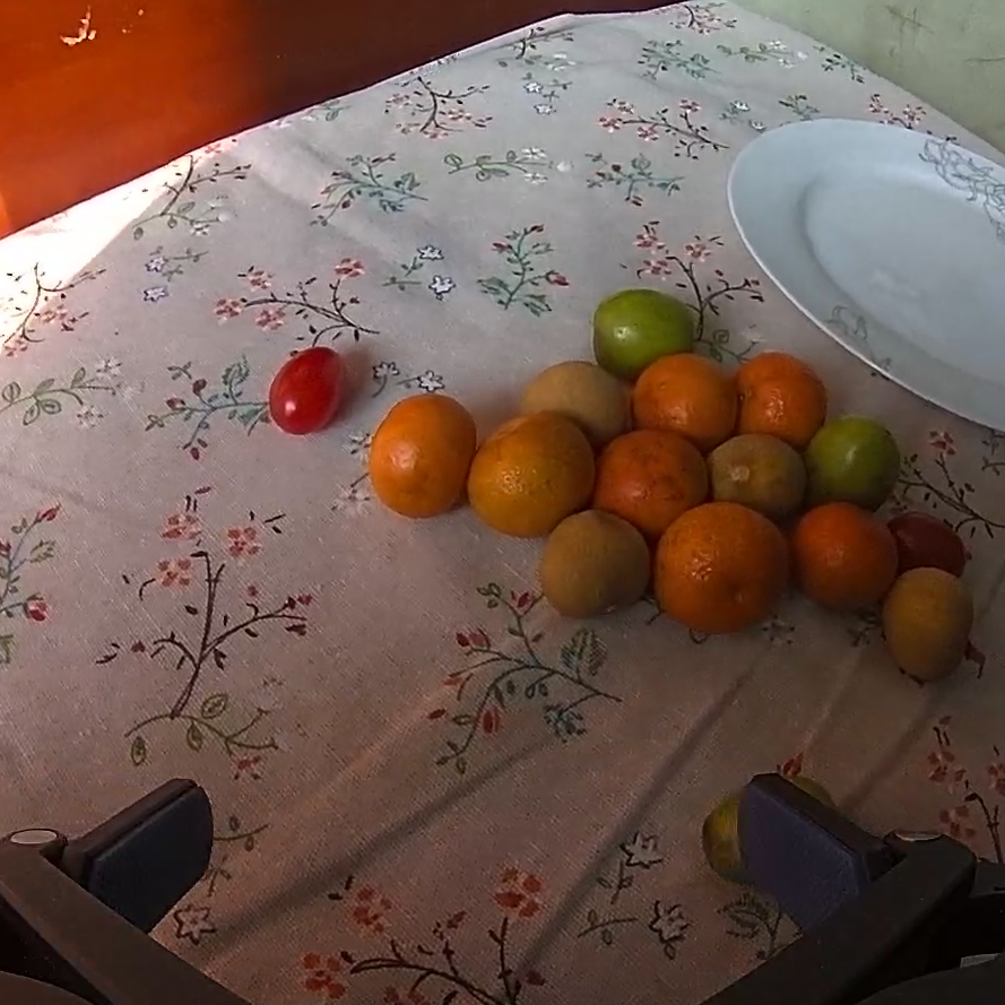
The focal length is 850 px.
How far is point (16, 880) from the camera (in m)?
0.082
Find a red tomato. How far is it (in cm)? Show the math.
Pixel: (309, 386)
Endpoints: (269, 391), (344, 391)
Size in the image = 344 - 269 = 75 px
Real size: about 2.2 cm
Depth = focal length * real size / size in the image = 850 * 2.2 / 75 = 24.9 cm
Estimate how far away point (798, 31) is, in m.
0.406
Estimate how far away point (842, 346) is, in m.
0.273
